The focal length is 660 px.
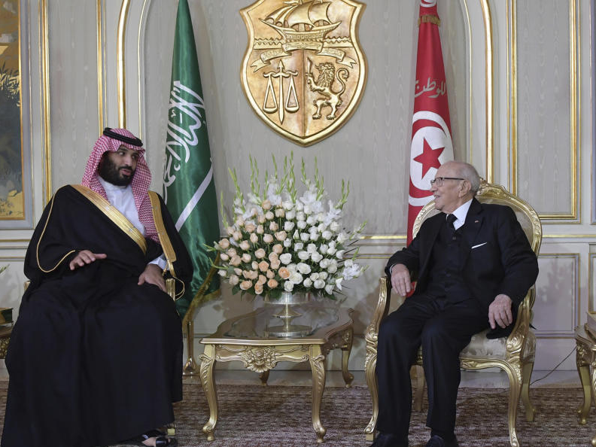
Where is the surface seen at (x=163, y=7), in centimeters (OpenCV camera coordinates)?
(-111, -178, 539)

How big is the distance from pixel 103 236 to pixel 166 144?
1.40 m

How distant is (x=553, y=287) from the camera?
16.8 ft

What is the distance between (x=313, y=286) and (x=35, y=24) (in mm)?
3432

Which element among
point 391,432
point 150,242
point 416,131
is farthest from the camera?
point 416,131

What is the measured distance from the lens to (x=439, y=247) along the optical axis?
379 cm

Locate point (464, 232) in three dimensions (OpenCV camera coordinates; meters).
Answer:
(0.93, 0.05, 3.70)

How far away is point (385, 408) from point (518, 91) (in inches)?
118

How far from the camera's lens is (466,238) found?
3681 mm

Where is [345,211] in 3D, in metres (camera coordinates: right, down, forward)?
(0.38, -0.10, 5.27)

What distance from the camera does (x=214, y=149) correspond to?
5.37 meters

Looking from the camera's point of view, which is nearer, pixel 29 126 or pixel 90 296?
pixel 90 296

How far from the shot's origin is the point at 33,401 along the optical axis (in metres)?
3.29

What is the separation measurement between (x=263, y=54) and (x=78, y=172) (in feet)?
5.94

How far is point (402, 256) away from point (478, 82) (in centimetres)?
201

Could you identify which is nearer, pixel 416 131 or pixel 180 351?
pixel 180 351

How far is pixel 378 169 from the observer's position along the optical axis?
207 inches

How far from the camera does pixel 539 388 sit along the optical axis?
4596 mm

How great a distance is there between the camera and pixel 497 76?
202 inches

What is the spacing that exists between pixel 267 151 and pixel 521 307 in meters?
2.58

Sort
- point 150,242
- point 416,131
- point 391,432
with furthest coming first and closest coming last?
point 416,131 → point 150,242 → point 391,432

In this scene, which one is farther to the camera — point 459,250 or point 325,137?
point 325,137

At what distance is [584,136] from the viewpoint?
16.7ft
